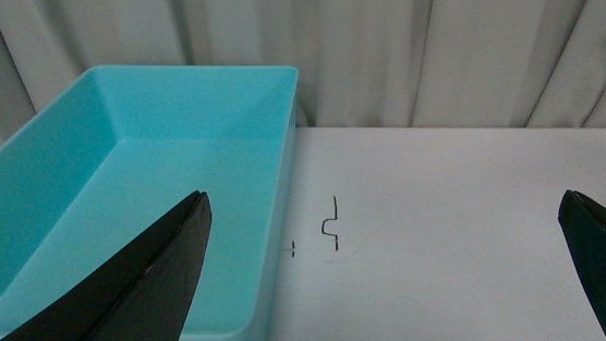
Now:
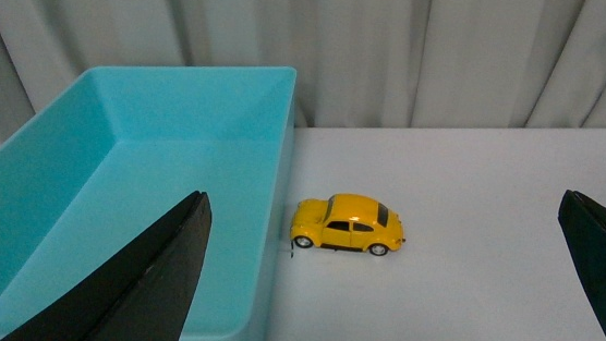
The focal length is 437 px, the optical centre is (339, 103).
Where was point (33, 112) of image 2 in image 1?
[34, 112]
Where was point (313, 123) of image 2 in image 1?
[314, 123]
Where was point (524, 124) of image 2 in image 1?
[525, 124]
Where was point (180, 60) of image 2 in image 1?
[181, 59]
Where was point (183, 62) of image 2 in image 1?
[184, 61]
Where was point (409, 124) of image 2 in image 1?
[410, 124]
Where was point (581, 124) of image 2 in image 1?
[582, 124]
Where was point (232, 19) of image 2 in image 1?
[234, 18]
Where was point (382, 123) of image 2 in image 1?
[382, 123]
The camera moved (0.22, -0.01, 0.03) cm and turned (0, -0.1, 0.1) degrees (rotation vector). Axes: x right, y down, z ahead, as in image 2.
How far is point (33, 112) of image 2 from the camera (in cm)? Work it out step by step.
In image 1: (34, 112)
Lens distortion: small
Corrected for the turn = (34, 112) rotated by (0, 0.1, -0.1) degrees = (35, 113)
Disparity in x = 35 - 33 = 2 px, too small to triangulate
Estimated depth ~ 56.3 cm
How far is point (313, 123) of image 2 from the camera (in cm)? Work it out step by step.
In image 1: (314, 123)
Lens distortion: small
Corrected for the turn = (314, 123) rotated by (0, 0.1, -0.1) degrees = (315, 123)
Disparity in x = 315 - 313 = 2 px, too small to triangulate
Estimated depth ~ 57.9 cm
